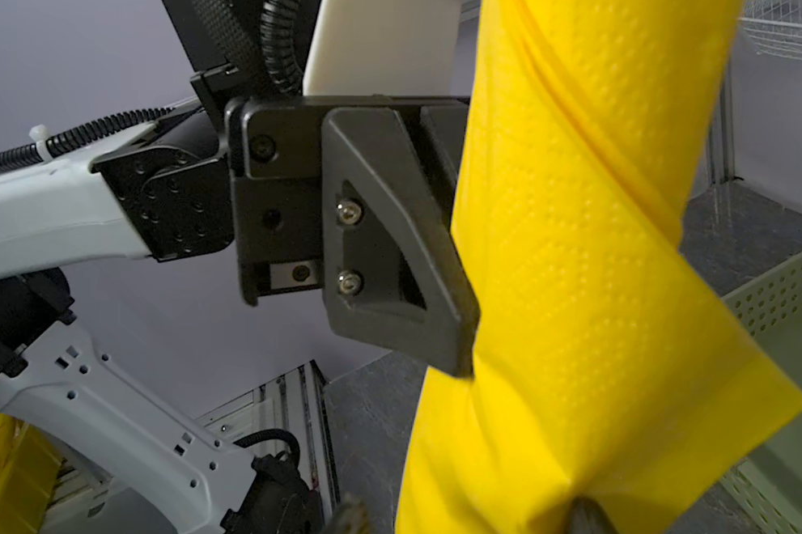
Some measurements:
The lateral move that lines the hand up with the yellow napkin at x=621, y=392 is 0.025 m right.
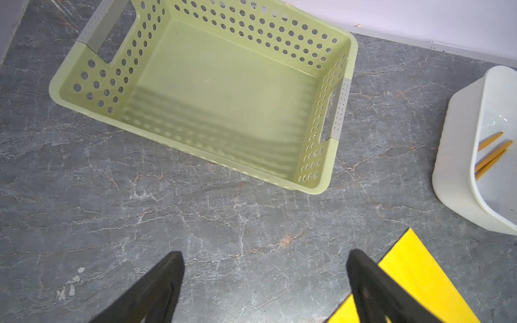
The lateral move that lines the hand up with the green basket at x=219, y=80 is 0.063 m left.
